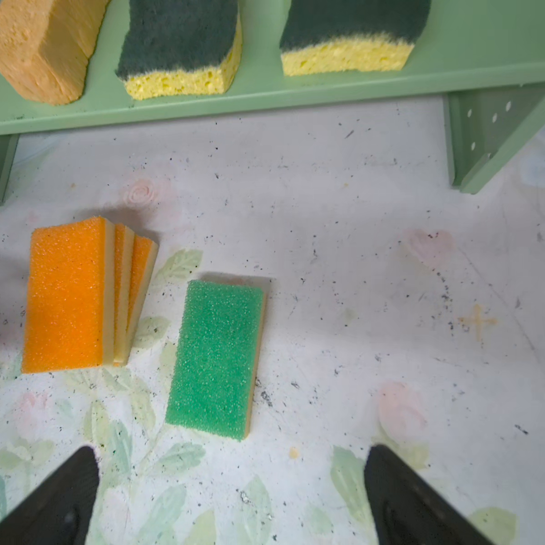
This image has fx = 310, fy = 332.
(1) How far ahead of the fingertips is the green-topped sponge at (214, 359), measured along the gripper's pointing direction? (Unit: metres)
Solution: 0.126 m in the pointing direction.
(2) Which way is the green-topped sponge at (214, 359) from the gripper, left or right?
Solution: Left for the green-topped sponge at (214, 359).
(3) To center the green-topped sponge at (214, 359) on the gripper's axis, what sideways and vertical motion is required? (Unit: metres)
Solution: Shift 0.011 m left and 0.065 m down.
